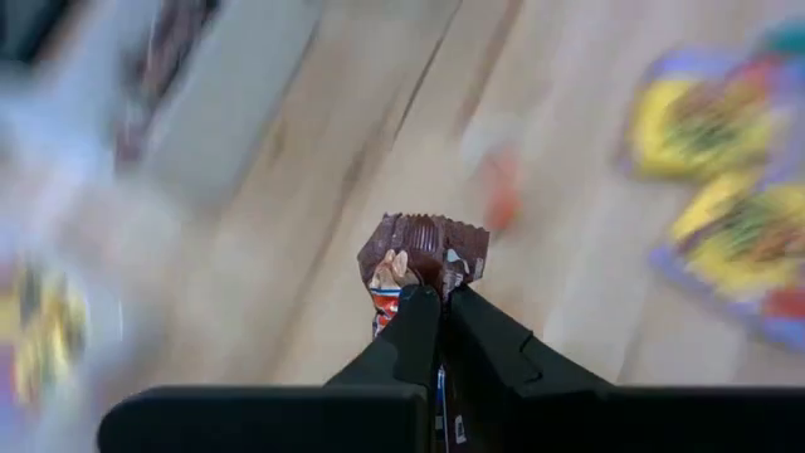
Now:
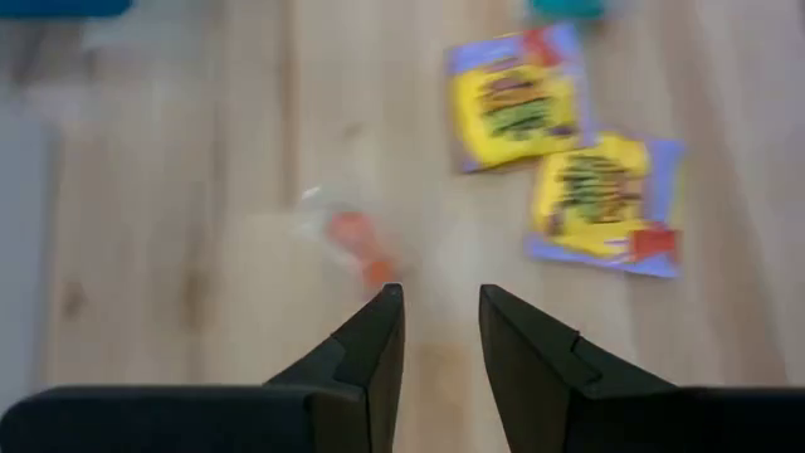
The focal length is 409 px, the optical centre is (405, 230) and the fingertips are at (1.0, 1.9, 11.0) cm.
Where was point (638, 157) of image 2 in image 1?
out of view
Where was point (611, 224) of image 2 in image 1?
[754, 270]
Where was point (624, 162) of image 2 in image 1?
[799, 217]
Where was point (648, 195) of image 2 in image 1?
out of view
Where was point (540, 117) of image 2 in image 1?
[724, 142]
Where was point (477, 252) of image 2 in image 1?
[598, 242]
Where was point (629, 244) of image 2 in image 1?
[766, 298]
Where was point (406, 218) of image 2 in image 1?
[549, 182]
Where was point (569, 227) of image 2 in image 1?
[702, 256]
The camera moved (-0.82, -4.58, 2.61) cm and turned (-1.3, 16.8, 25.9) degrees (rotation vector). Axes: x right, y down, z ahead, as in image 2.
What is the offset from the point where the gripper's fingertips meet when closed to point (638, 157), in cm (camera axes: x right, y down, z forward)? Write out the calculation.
Match in image 1: out of view, so can't triangulate
Depth by eye ~ 22.8 cm
Right of the camera = (x - centre x) * depth / focal length = (638 - 405) * 22.8 / 409 = 13.0 cm
Down from the camera = (y - centre y) * depth / focal length = (157 - 230) * 22.8 / 409 = -4.1 cm
Offset = (right, down, depth) - fingertips = (13.0, -4.1, 22.8) - (1.0, 1.9, 11.0) = (12.0, -6.0, 11.8) cm
Between the fingers? no
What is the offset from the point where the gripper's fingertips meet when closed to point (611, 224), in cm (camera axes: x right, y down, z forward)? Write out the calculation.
Match in image 1: (754, 270)
Lens distortion: small
With the camera's turn undone = (754, 270) rotated by (1.3, -16.8, -25.9) degrees = (572, 149)
Parallax in y = 149 - 224 = -75 px
Pixels from centre = 149 - 230 = -81 px
Depth = (focal length * move down - pixels from centre * move ahead) / parallax = (409 * (-4.58) - (-81) * 2.61) / (-75) = (-1873.22 - (-211.41)) / (-75) = -1661.81 / (-75) = 22.2 cm
Right of the camera = (x - centre x) * depth / focal length = (611 - 405) * 22.2 / 409 = 11.2 cm
Down from the camera = (y - centre y) * depth / focal length = (224 - 230) * 22.2 / 409 = -0.3 cm
Offset = (right, down, depth) - fingertips = (11.2, -0.3, 22.2) - (1.0, 1.9, 11.0) = (10.2, -2.2, 11.2) cm
Between the fingers? no
